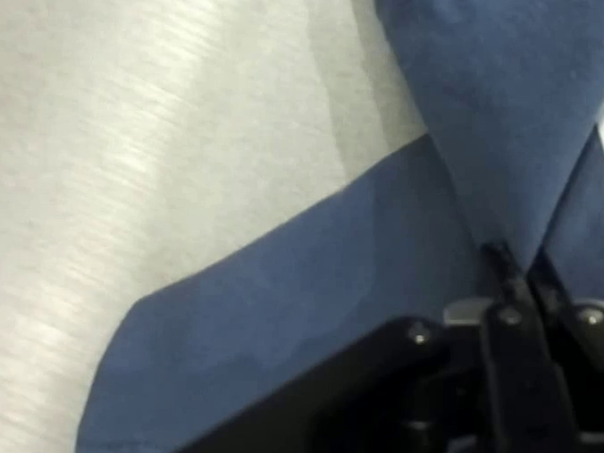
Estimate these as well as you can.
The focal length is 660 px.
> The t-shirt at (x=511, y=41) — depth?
That's 16.2 cm.
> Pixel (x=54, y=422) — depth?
That's 22.2 cm.
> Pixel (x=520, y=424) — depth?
That's 8.8 cm.
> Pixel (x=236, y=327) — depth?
That's 20.6 cm.
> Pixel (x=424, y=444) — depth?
That's 12.2 cm.
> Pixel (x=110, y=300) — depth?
That's 21.9 cm.
